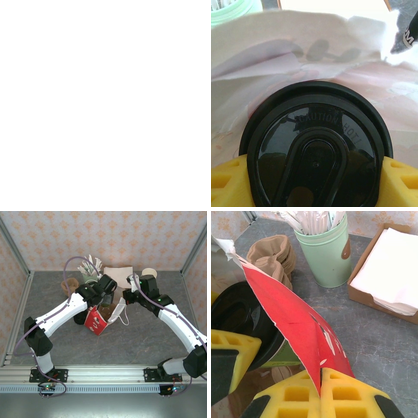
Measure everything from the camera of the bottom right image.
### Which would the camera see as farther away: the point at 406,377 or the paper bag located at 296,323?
The point at 406,377

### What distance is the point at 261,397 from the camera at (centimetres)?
Around 6 centimetres

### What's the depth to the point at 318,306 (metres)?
Around 0.41 metres

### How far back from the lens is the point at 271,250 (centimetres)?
Around 46 centimetres

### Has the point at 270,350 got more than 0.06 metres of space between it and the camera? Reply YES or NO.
YES

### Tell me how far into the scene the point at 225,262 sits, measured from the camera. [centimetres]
Around 15 centimetres

